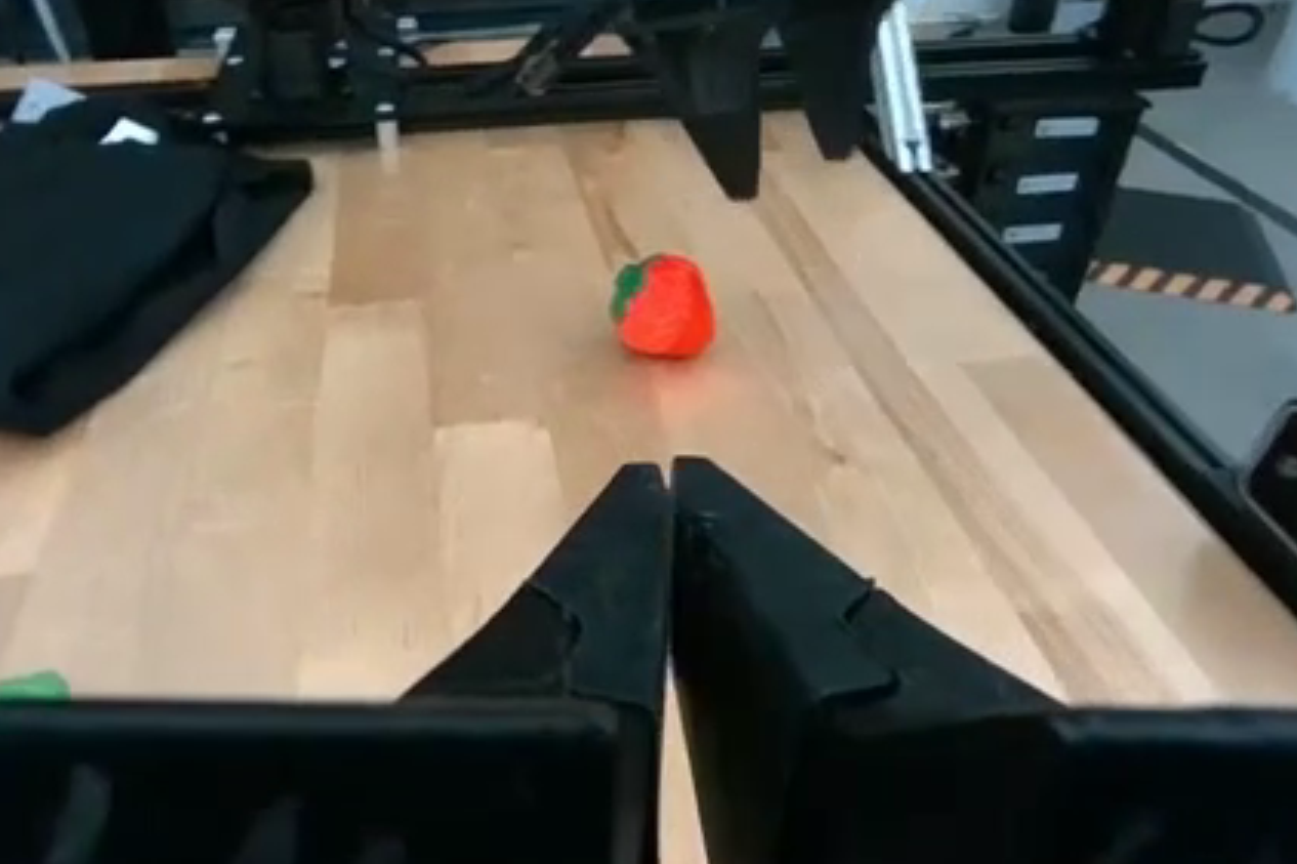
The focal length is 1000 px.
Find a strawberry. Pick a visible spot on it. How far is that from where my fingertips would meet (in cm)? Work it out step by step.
Where the fingertips would meet: at (664, 513), depth ≈ 11.0 cm
Strawberry: at (662, 309), depth ≈ 43.0 cm
Ahead = object depth − fingertip depth = 43.0 − 11.0 = 32.0 cm
Right of the fingertips ≈ 2.9 cm
Down from the fingertips ≈ -3.2 cm
Total distance = √(ahead² + right² + down²) = √(32.0² + 2.9² + (-3.2)²) = 32.3 cm
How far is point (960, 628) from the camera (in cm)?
32.5
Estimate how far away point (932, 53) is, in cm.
71.7
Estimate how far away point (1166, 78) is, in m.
0.71
